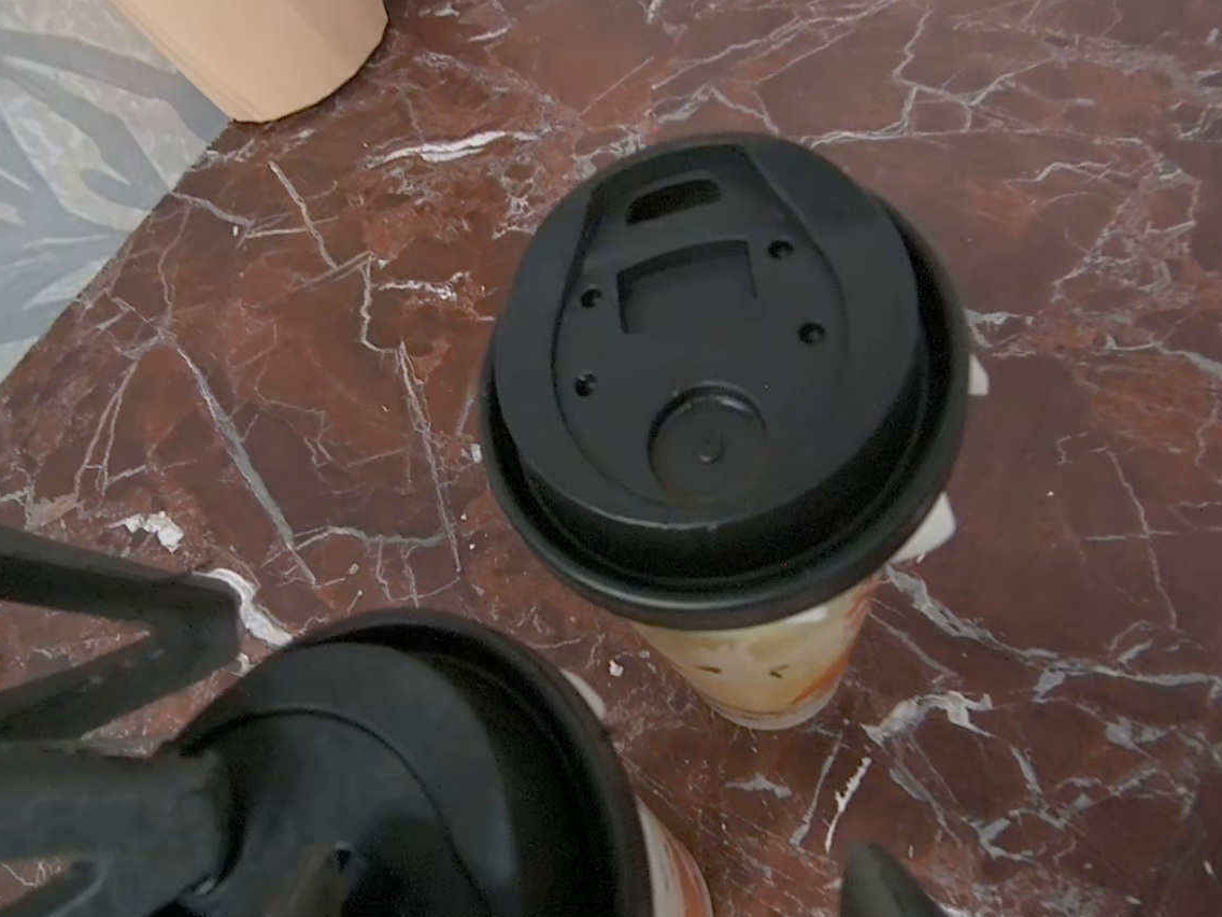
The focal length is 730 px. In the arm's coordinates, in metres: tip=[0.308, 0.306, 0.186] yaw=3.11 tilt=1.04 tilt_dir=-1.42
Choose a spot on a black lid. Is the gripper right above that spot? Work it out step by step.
Black lid: at (725, 363)
Where the gripper would land: (602, 878)
Offset right in the picture ≈ 0.025 m
Offset up in the picture ≈ 0.069 m
Picture right, in the arm's axes = (cos(yaw), sin(yaw)) = (cos(3.11), sin(3.11)) = (-1.000, 0.032)
Picture up, in the arm's axes = (-sin(yaw), cos(yaw)) = (-0.032, -1.000)
Move = offset right × picture right + offset up × picture up = 0.025 × (-1.000, 0.032) + 0.069 × (-0.032, -1.000) = (-0.027, -0.068) m
Target = tip + move = (0.308, 0.306) + (-0.027, -0.068) = (0.281, 0.238) m
Distance to move = √((-0.027)² + (-0.068)²) = 0.073 m
Lined up (within 0.02 m)? 0.073 ≥ 0.02, so no
